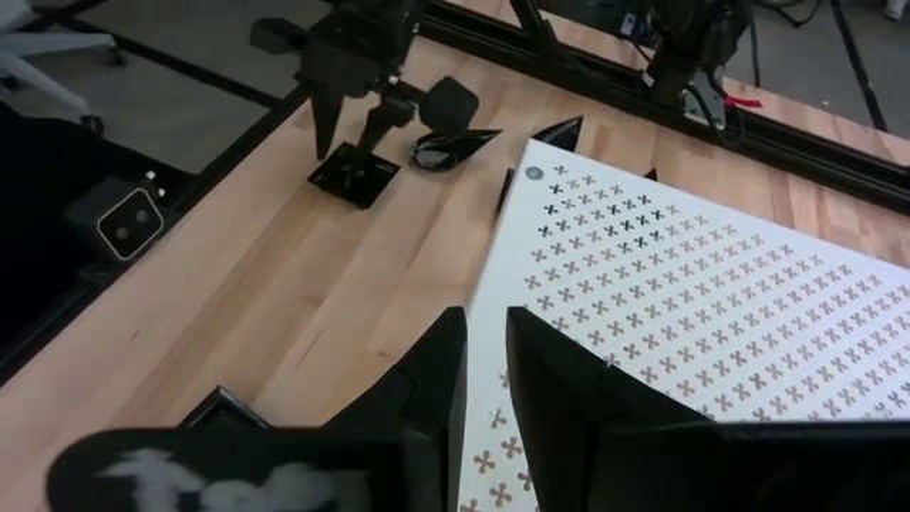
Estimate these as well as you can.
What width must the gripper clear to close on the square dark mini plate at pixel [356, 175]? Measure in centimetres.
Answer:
6.0 cm
